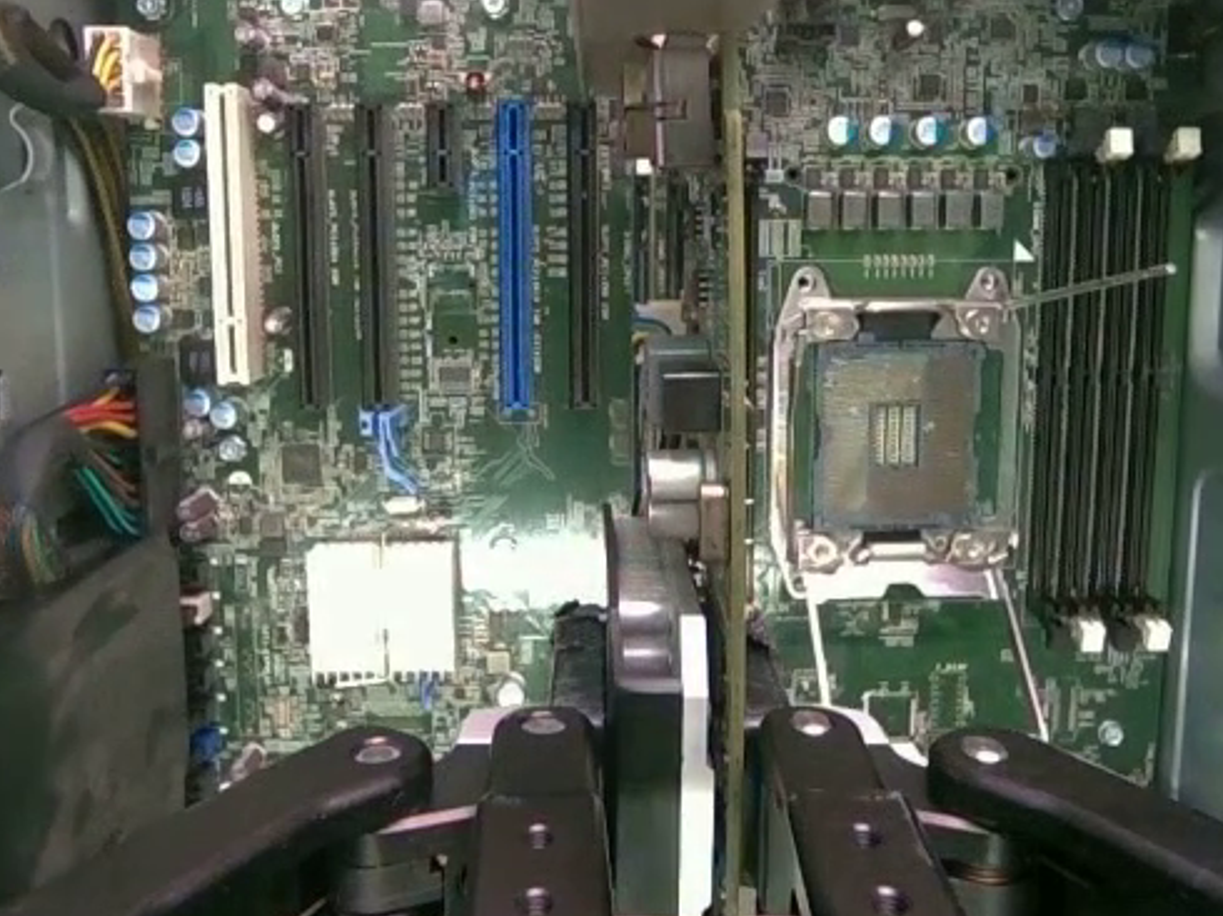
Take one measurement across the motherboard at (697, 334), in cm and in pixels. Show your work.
Real span ≈ 31.6 cm
Endpoints: (147, 340), (1183, 329)
Span in the image = sqrt((1183 - 147)^2 + (340 - 329)^2) = 1036 px
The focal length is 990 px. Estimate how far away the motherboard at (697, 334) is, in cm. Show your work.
Depth = focal length * real span / span in the image = 990 * 31.6 / 1036 = 30.2 cm
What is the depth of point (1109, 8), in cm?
29.1
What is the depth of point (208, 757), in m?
0.309
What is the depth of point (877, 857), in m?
0.079
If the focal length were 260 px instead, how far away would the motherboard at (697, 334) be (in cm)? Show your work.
Depth = focal length * real span / span in the image = 260 * 31.6 / 1036 = 7.9 cm
